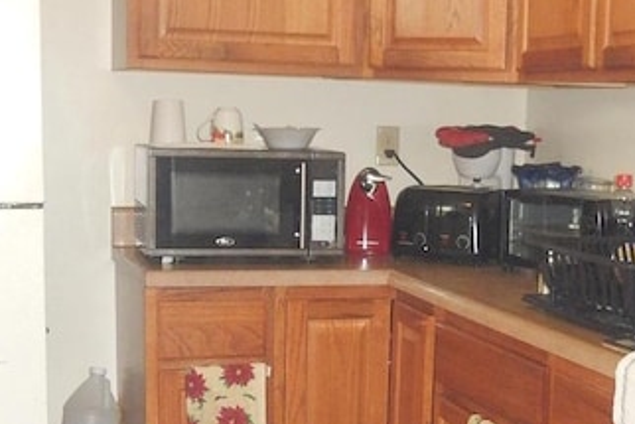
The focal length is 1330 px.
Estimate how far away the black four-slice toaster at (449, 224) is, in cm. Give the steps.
Opposite edges: (392, 221), (507, 228)
Real size ≈ 29.5 cm
Apparent size = sqrt((507 - 392)^2 + (228 - 221)^2) = 115 px
Distance from the camera = focal length * real size / apparent size = 1330 * 29.5 / 115 = 341.2 cm
